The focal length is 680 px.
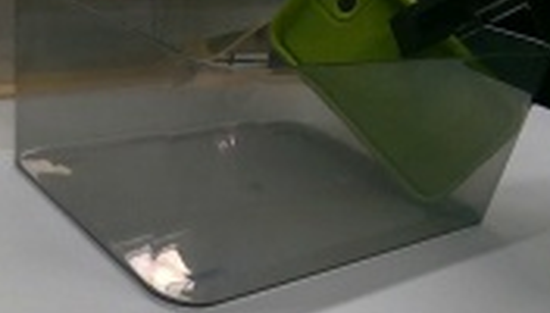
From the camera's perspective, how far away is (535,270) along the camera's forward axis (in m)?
0.36

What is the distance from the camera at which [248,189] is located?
0.836ft

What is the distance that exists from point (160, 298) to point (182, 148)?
0.07m

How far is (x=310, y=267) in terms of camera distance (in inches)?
12.01

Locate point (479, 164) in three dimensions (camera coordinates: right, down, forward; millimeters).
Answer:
(102, 6, 370)

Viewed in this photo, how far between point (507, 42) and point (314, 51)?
0.347 ft

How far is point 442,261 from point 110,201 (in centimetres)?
16.9

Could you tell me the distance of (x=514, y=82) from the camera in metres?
0.36

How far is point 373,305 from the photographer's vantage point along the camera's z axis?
0.30m

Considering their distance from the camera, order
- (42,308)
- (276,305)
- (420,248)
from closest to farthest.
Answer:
(42,308) < (276,305) < (420,248)

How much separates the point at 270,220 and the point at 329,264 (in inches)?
2.20

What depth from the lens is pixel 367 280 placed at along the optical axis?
318 millimetres

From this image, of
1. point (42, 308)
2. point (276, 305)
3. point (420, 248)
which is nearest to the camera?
point (42, 308)

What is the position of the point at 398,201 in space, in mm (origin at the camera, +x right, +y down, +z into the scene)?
(56, 22, 332)

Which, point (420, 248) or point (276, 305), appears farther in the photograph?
point (420, 248)

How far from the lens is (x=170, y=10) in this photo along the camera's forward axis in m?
0.41

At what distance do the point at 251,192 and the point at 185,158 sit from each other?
0.03 meters

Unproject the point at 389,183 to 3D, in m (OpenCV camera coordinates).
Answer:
(0.050, 0.013, 0.320)

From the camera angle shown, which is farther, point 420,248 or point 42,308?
point 420,248

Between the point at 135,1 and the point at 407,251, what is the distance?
200 mm

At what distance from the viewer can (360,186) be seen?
0.30m

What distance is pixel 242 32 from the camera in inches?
17.83
